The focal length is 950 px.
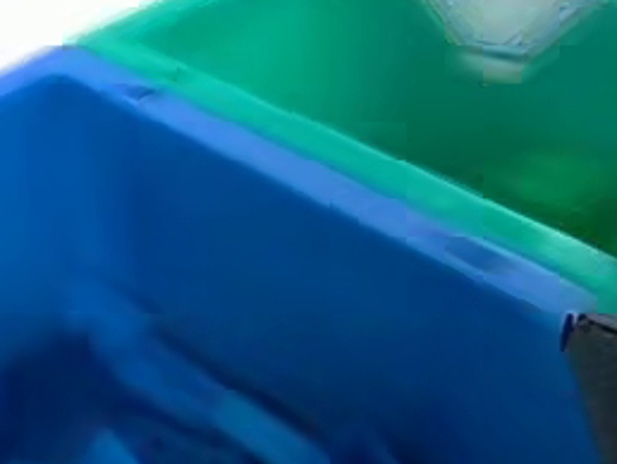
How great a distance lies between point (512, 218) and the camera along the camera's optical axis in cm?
18.3

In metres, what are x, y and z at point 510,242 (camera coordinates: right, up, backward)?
(0.036, -0.002, -0.176)

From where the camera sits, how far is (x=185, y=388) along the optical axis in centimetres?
22.3

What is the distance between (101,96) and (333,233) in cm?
6.5

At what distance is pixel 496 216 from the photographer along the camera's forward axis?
18.3cm

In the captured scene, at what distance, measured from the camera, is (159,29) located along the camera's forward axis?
0.802ft

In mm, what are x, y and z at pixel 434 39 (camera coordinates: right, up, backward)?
(36, 57, -288)

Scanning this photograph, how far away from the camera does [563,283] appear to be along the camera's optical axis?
16.8 cm

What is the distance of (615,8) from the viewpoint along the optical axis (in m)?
0.260

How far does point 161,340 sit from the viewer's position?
23.5 centimetres

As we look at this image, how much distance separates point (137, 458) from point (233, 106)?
0.271 feet

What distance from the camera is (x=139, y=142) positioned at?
213 mm

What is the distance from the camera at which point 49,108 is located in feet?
0.718

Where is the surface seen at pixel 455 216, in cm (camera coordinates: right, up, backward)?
(2.7, 0.3, -18.2)

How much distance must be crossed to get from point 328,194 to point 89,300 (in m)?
0.082
